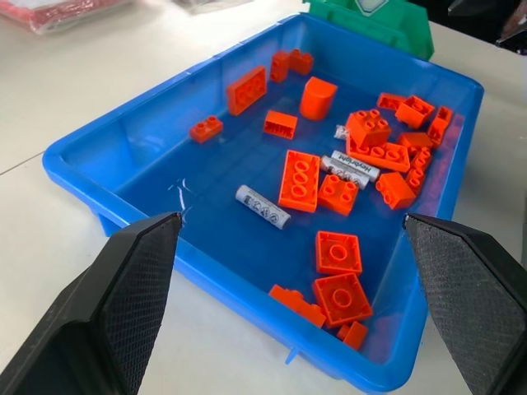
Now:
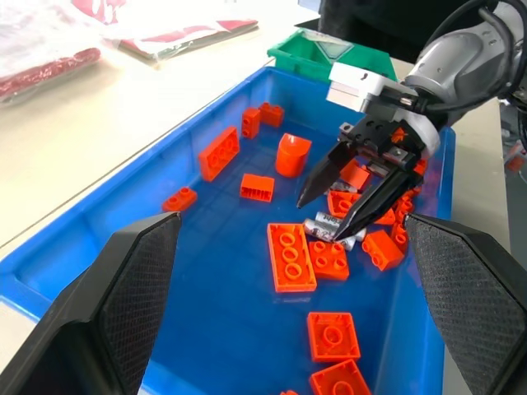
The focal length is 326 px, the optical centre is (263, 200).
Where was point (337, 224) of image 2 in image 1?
[351, 164]
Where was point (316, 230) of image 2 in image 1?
[331, 167]
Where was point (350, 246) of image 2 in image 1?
[363, 185]
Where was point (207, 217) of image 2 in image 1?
[231, 146]
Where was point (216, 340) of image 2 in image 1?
[230, 246]
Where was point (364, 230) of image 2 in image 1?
[378, 171]
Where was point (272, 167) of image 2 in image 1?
[296, 109]
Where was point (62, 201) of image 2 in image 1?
hidden
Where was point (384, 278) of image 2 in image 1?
[394, 215]
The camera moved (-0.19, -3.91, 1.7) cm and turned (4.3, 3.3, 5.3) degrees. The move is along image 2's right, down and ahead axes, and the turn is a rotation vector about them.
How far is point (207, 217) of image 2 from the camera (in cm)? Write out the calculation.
Same point in image 1: (231, 146)
Lens distortion: small
Without the rotation = (231, 146) rotated by (-4.3, -3.3, -5.3) degrees = (209, 175)
Parallax in y = 175 - 217 = -42 px
Pixels from centre = 175 - 200 = -25 px
Depth = (focal length × move down - pixels from centre × move ahead) / parallax = (326 × (-3.91) - (-25) × 1.7) / (-42) = (-1274.66 - (-42.5)) / (-42) = -1232.16 / (-42) = 29.3 cm
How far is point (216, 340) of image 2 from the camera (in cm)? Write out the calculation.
Same point in image 1: (230, 246)
Lens distortion: small
Without the rotation = (230, 246) rotated by (-4.3, -3.3, -5.3) degrees = (216, 275)
Parallax in y = 275 - 340 = -65 px
Pixels from centre = 275 - 200 = 75 px
Depth = (focal length × move down - pixels from centre × move ahead) / parallax = (326 × (-3.91) - 75 × 1.7) / (-65) = (-1274.66 - 127.5) / (-65) = -1402.16 / (-65) = 21.6 cm
